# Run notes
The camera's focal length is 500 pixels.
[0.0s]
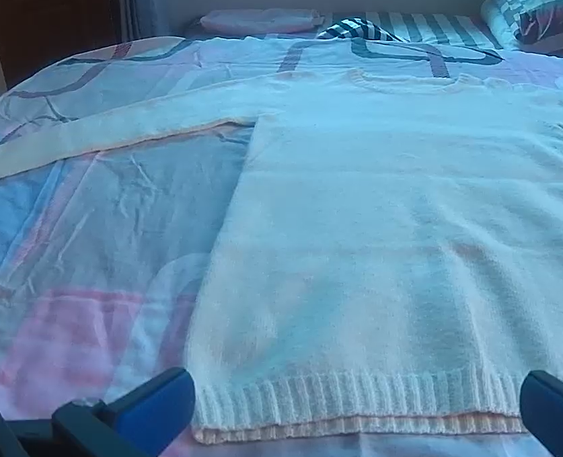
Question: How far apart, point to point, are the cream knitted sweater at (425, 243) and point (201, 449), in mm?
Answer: About 225 mm.

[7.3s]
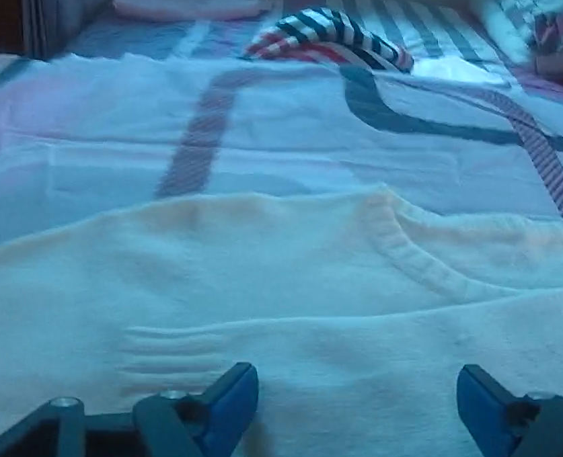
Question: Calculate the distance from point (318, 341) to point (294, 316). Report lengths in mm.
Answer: About 16 mm.

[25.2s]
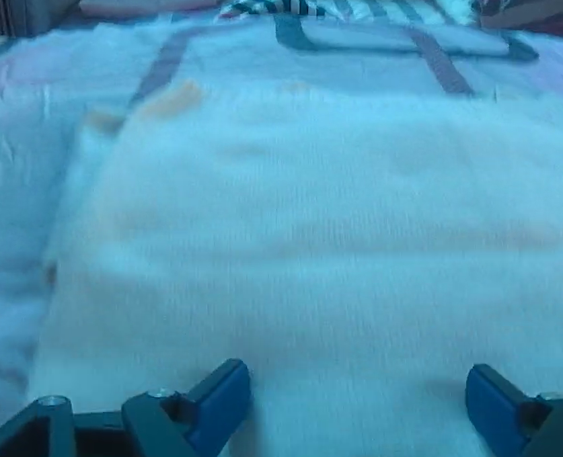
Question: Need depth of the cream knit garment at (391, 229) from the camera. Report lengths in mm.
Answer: About 216 mm.

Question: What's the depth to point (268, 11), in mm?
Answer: About 893 mm.

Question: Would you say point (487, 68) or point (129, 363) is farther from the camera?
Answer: Point (487, 68).

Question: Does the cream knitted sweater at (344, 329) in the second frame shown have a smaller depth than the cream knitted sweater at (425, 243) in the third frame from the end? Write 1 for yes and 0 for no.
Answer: 1

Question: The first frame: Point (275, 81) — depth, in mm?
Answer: About 686 mm.

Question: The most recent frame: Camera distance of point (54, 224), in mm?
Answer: About 232 mm.

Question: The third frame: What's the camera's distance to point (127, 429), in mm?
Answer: About 90 mm.

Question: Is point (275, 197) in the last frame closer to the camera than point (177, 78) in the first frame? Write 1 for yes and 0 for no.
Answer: 1

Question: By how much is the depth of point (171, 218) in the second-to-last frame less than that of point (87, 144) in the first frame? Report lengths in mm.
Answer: 322 mm.

